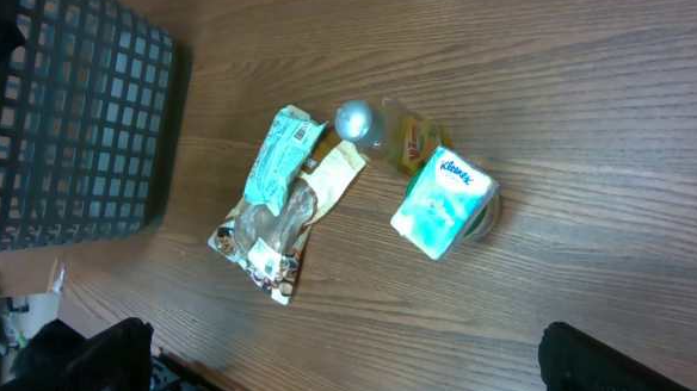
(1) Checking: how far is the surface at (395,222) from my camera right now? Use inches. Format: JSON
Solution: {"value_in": 12.3}
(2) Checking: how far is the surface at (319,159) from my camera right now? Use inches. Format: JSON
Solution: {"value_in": 18.7}
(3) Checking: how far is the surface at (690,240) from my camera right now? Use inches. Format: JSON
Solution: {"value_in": 11.6}
